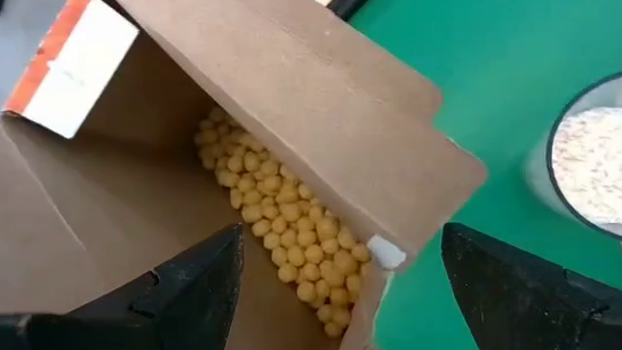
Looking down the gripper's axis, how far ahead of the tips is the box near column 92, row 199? Looks like 46 mm.
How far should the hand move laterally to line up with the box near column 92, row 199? Roughly 103 mm left for the box near column 92, row 199.
